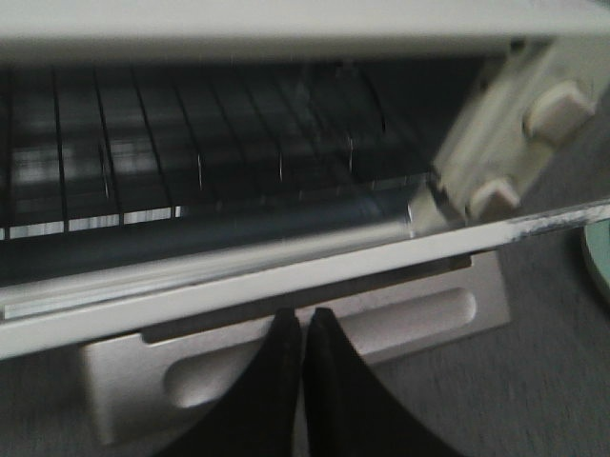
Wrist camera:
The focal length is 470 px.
Give me the range from the camera to the surface at (195, 296).

125 millimeters

Estimate the true distance between the surface at (338, 308) and the surface at (114, 276).

160 millimeters

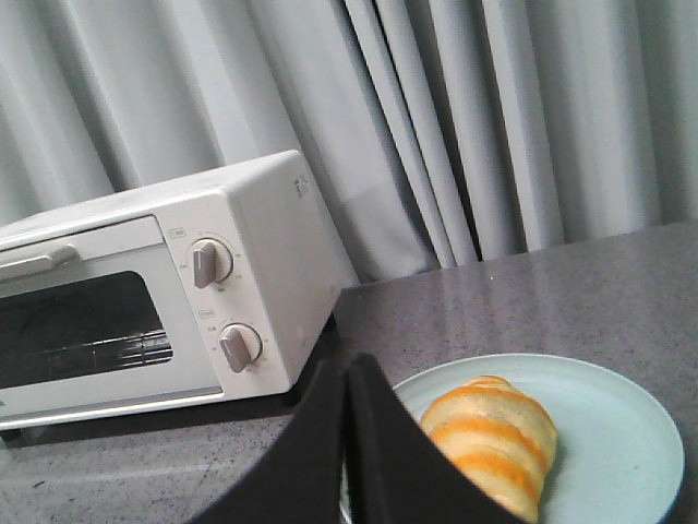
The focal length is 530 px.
Give me the range from the camera to the surface at (605, 219).

689 millimeters

Estimate the true distance between the surface at (605, 219) and the surface at (365, 269).

327 millimeters

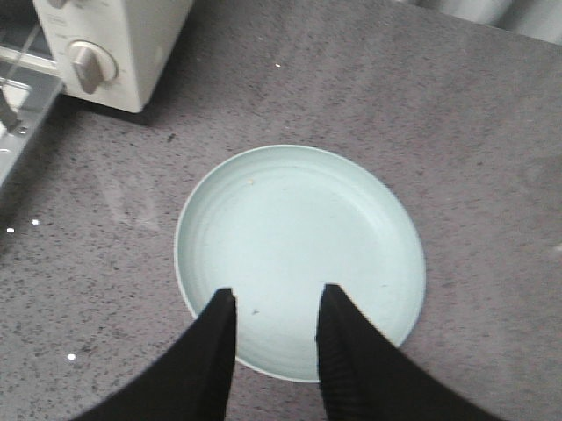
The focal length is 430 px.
Give me the range from the camera to the surface at (334, 313).

96 millimeters

Estimate the true distance between the surface at (494, 319) and the surface at (323, 74).

306 millimeters

